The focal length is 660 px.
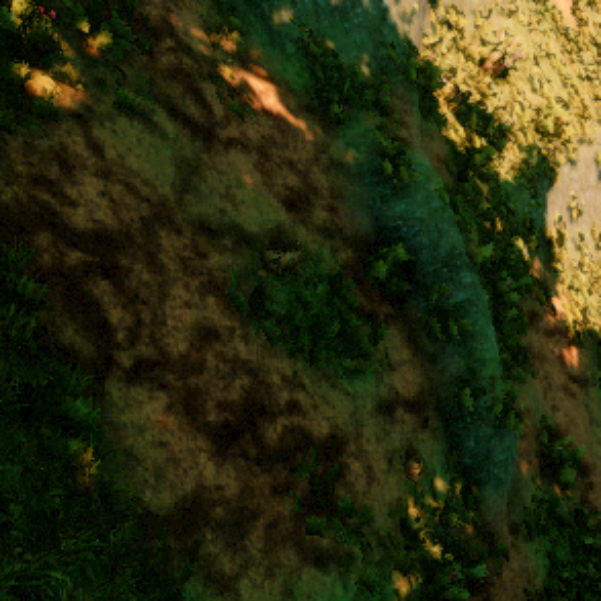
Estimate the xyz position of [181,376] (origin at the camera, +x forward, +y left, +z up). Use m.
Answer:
(5.15, 0.95, -0.59)

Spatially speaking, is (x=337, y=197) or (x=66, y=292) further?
(x=337, y=197)

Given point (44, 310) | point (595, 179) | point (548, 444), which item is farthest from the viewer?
point (595, 179)

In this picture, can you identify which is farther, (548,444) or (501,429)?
(548,444)

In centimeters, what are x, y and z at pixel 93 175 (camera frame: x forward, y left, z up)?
(515, 167, 101)

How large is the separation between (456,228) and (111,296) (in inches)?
224

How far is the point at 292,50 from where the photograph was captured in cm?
876

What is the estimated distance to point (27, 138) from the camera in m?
4.74

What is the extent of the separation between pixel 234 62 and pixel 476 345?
4814 millimetres

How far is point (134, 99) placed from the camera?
5834 millimetres

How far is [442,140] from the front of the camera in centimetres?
1135

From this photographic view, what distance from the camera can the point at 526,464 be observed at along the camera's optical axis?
32.8 feet

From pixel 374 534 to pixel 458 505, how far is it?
6.13 feet

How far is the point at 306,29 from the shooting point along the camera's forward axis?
28.9ft

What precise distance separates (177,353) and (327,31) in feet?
19.9

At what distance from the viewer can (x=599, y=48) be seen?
17.7 meters

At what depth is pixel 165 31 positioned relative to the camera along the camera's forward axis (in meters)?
6.55

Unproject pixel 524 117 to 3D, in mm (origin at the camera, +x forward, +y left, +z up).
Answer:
(13627, -4510, 3734)

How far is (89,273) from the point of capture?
473cm

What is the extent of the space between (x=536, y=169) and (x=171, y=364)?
1045 centimetres

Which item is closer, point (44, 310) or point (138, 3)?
point (44, 310)

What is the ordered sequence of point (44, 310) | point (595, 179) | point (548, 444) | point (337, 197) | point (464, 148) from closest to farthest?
point (44, 310), point (337, 197), point (548, 444), point (464, 148), point (595, 179)

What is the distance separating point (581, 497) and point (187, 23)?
922 centimetres
